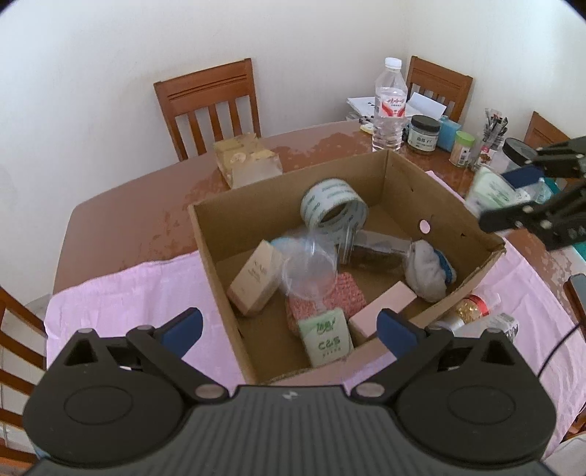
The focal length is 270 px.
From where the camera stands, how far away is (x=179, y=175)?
53.4 centimetres

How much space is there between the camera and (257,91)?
1000 millimetres

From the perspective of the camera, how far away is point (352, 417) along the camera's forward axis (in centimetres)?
4.9

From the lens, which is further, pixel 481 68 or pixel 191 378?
pixel 481 68

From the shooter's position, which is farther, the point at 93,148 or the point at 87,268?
the point at 93,148

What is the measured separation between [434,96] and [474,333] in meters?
1.30

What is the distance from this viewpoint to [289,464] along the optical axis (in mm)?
37

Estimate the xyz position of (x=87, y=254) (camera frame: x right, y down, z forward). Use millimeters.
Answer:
(-366, 17, 393)

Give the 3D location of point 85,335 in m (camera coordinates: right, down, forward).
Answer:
(-0.075, 0.033, 0.075)

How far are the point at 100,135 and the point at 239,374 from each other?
1.04m

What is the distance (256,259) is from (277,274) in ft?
0.11

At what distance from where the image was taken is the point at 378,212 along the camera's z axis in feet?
1.38

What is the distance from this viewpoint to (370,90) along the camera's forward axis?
3.954ft

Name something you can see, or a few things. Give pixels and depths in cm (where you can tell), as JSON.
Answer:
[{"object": "clear plastic bottle", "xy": [311, 271]}, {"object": "tape roll", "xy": [333, 207]}, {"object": "pink block", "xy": [381, 306]}, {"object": "grey cloth", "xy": [429, 273], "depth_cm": 29.4}, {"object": "small green tissue pack", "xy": [325, 339], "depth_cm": 24.7}, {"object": "water bottle", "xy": [389, 106]}]

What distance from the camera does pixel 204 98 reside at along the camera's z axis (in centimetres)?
88.4

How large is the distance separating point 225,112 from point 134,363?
108.2 cm

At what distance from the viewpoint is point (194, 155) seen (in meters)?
1.01

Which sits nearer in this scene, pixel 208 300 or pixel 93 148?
pixel 208 300
